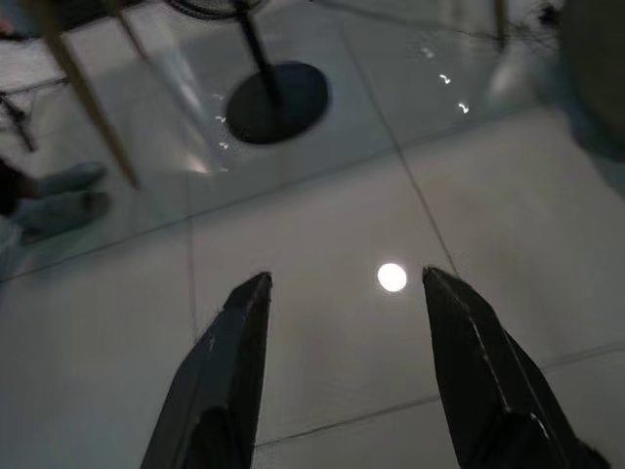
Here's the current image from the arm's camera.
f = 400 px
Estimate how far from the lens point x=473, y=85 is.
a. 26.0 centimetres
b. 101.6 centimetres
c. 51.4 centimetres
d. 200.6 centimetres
b
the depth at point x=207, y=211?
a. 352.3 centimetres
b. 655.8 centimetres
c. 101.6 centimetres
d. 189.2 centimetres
c
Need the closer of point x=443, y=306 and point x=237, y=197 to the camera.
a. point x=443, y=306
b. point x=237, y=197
a
